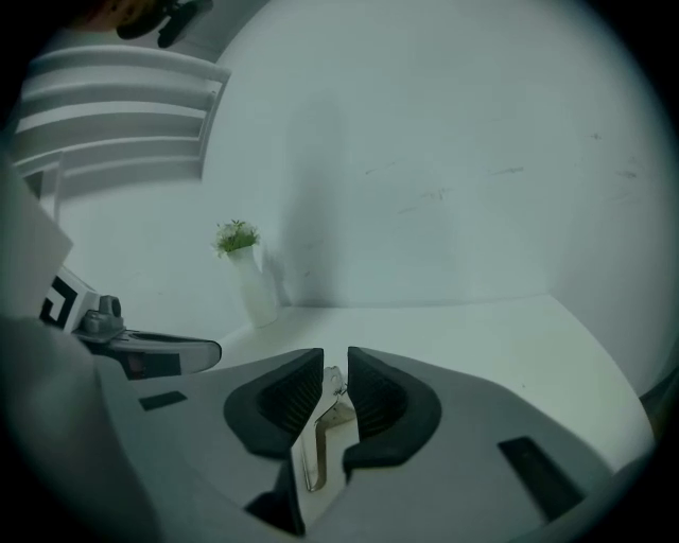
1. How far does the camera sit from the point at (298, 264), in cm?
Around 49.5 centimetres
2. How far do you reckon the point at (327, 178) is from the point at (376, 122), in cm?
Around 17.3 centimetres
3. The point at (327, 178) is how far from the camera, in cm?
Around 36.9 centimetres
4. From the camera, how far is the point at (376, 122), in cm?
Around 27.2 centimetres
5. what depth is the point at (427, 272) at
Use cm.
Around 31.0 centimetres
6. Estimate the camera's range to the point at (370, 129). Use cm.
Around 28.2 centimetres
